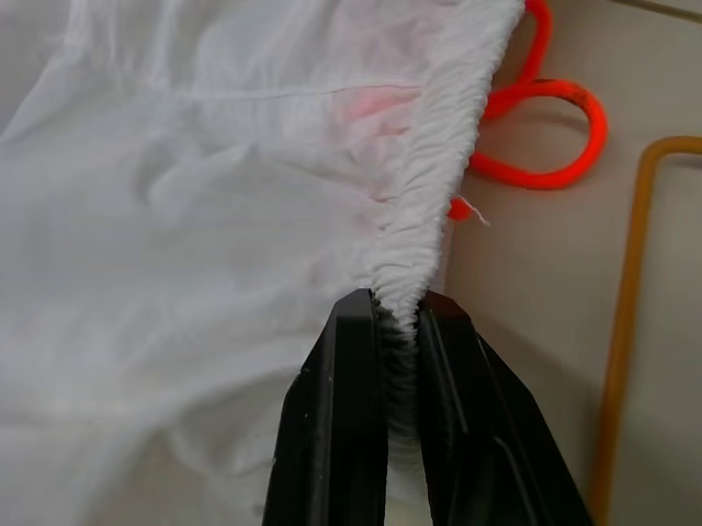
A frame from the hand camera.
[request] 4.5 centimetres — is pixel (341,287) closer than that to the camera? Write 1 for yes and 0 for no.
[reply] 0
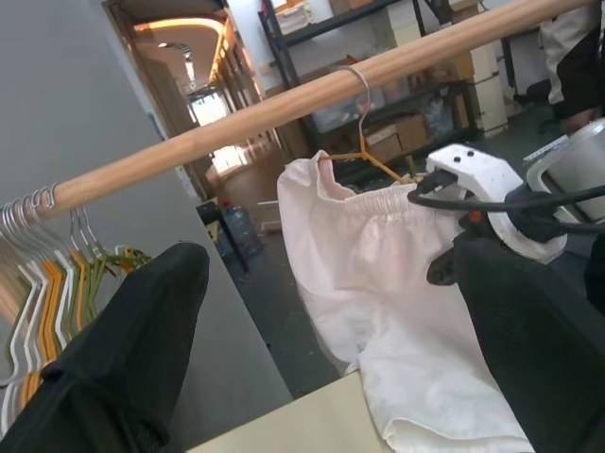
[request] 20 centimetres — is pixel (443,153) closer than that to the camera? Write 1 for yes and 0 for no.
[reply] 0
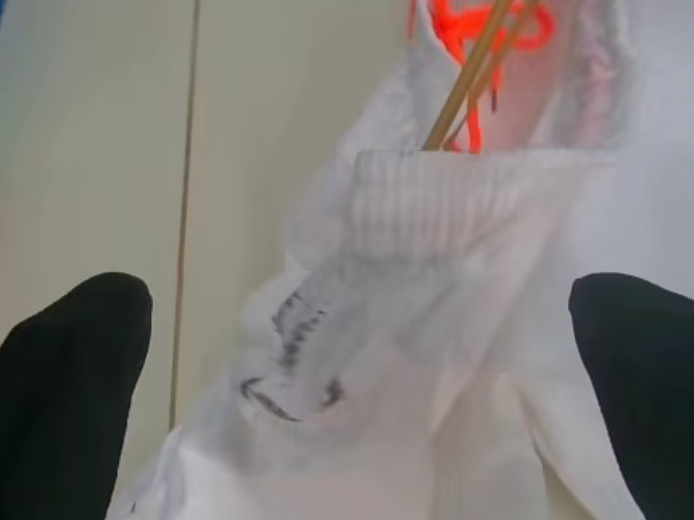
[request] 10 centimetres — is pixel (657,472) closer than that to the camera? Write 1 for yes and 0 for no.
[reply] 1
